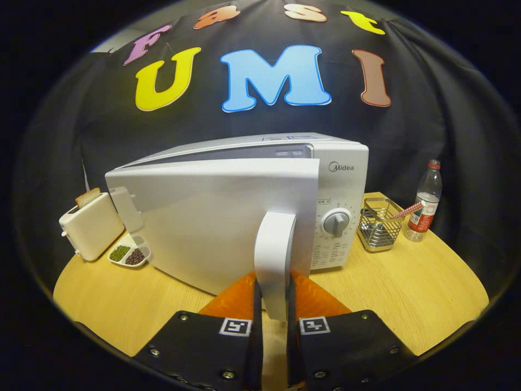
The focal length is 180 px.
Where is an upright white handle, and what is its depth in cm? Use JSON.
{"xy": [274, 254], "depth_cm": 10.4}
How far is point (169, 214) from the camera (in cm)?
15.4
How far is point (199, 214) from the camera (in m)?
0.140
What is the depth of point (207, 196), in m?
0.128
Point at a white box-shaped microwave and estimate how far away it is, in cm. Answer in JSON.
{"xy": [341, 178], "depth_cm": 20.2}
